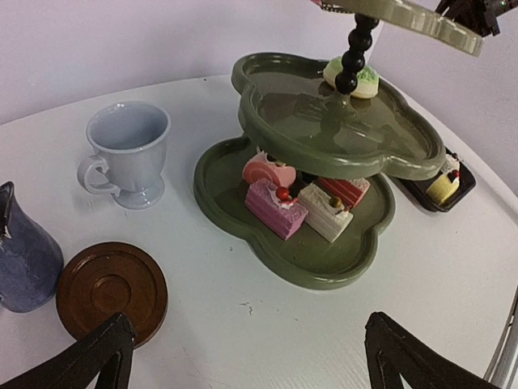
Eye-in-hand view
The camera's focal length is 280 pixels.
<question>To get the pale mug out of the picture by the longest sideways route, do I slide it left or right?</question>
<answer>right</answer>
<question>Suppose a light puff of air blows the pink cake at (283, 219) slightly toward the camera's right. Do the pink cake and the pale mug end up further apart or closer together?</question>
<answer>further apart</answer>
